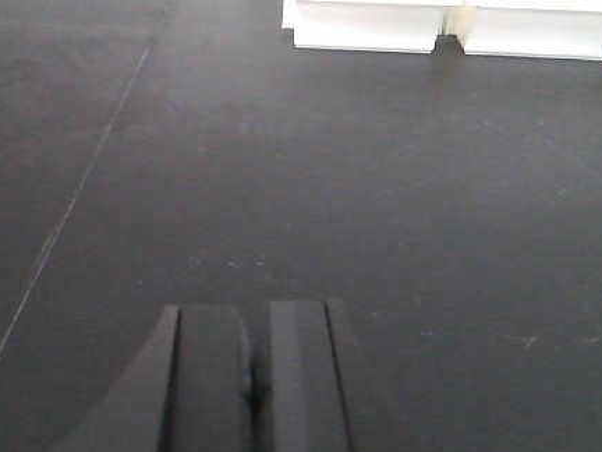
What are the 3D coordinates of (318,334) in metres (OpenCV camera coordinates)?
(0.002, 0.016, 0.102)

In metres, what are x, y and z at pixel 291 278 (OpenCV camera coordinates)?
(-0.005, 0.028, 0.366)

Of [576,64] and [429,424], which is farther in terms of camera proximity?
[576,64]

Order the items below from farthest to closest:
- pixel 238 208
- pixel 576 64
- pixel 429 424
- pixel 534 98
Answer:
pixel 576 64, pixel 534 98, pixel 238 208, pixel 429 424

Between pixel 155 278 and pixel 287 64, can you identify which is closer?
pixel 155 278

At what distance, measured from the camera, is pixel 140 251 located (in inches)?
14.76

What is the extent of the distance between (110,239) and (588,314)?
0.832 ft

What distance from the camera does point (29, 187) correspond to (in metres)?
0.417

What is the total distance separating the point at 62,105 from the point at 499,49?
391mm

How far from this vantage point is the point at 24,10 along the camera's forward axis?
0.676m

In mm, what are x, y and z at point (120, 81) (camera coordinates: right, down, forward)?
(-149, -119, 552)

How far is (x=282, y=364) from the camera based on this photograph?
95mm

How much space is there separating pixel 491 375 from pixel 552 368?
0.097 feet

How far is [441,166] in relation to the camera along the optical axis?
1.545ft

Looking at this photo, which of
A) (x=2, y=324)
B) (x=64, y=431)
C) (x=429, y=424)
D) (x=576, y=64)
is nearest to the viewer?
(x=64, y=431)

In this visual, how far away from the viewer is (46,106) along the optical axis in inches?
20.01

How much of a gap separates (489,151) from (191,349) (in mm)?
427

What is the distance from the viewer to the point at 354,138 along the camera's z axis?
1.627ft

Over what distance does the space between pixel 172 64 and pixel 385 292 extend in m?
0.326

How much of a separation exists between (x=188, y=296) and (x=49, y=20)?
0.437 meters

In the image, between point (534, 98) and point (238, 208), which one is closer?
point (238, 208)

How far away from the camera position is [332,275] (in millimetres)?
370

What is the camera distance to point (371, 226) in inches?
16.08
